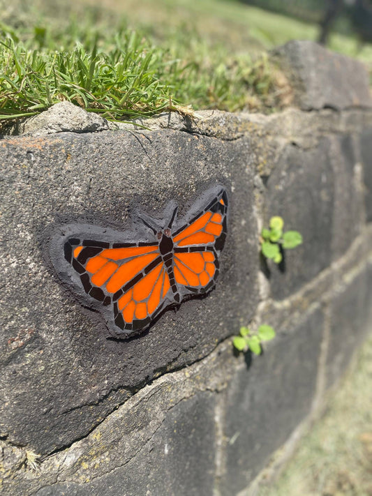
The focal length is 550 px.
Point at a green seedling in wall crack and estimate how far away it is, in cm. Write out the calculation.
Position in the image: (278, 240)
Opposite edges: (267, 257), (283, 221)
Size in pixels = √((283 - 267)² + (257 - 221)²) = 39 px
Physical size ≈ 5.3 cm
Depth = focal length × physical size / size in pixels = 550 × 5.3 / 39 = 74.7 cm
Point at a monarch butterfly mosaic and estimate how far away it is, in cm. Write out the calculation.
Position in the image: (143, 262)
Opposite edges: (70, 286), (225, 234)
Size in pixels = √((225 - 70)² + (286 - 234)²) = 163 px
Physical size ≈ 16.3 cm
Depth = focal length × physical size / size in pixels = 550 × 16.3 / 163 = 55.0 cm
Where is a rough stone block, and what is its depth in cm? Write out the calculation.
Position in the image: (302, 214)
Opposite edges: (296, 289), (306, 150)
Size in pixels = √((306 - 296)² + (289 - 150)²) = 139 px
Physical size ≈ 20.8 cm
Depth = focal length × physical size / size in pixels = 550 × 20.8 / 139 = 82.3 cm
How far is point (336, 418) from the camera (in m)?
1.011
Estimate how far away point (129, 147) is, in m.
0.542
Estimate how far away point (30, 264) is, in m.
0.496
